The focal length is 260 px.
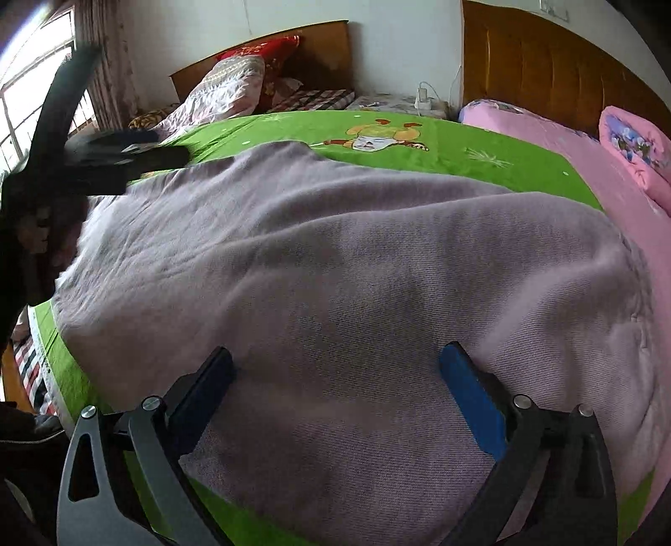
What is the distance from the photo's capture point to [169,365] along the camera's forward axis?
0.122 metres

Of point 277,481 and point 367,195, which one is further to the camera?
point 367,195

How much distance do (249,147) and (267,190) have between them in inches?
6.23

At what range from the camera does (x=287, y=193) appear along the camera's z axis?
207 mm

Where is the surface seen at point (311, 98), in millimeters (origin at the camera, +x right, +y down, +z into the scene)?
(-126, -950, 1126)

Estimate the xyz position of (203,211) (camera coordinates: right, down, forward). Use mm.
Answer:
(-131, -68, 229)

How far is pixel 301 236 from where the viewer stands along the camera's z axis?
6.42 inches

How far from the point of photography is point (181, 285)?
160 millimetres

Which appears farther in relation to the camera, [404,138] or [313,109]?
[313,109]

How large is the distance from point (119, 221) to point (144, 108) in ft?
8.101

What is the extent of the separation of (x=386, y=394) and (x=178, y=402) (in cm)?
8.4

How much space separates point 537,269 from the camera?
0.420ft

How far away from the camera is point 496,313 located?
0.396ft

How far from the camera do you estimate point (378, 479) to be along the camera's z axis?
0.082m

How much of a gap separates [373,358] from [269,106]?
1348 mm

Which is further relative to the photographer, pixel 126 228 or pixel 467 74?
pixel 467 74

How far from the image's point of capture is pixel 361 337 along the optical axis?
121 millimetres
